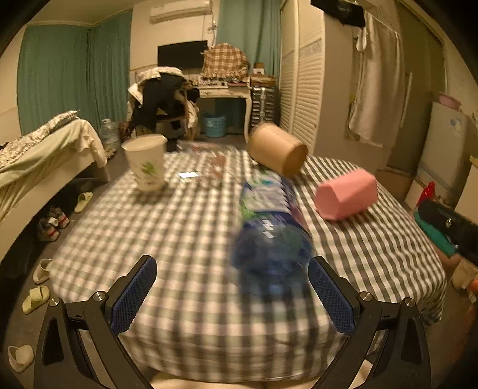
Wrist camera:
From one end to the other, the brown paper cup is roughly 108 millimetres.
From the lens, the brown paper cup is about 301 millimetres away.
